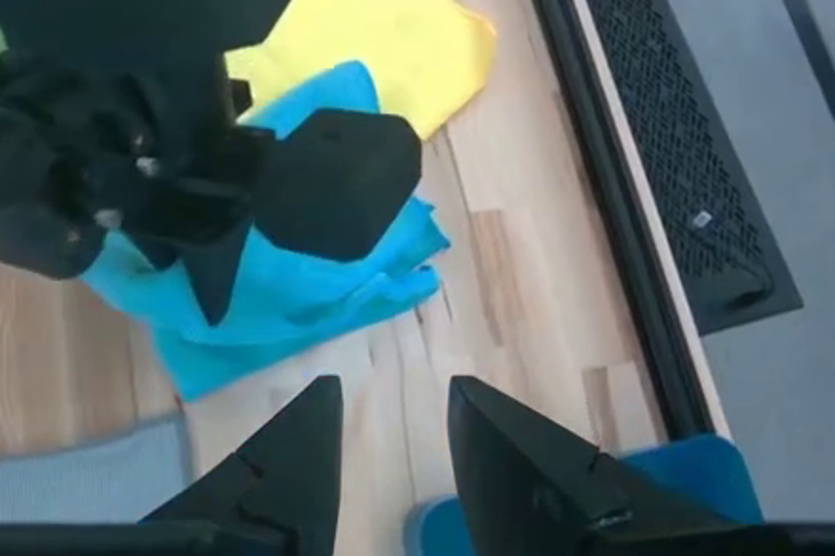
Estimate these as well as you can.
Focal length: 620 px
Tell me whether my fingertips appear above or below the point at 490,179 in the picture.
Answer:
Below
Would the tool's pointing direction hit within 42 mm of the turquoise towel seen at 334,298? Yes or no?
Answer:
No
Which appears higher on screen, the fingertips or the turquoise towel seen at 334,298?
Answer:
The turquoise towel seen at 334,298
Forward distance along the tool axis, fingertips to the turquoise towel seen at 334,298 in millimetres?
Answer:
Roughly 249 mm
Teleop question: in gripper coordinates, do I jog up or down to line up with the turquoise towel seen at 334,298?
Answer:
Down
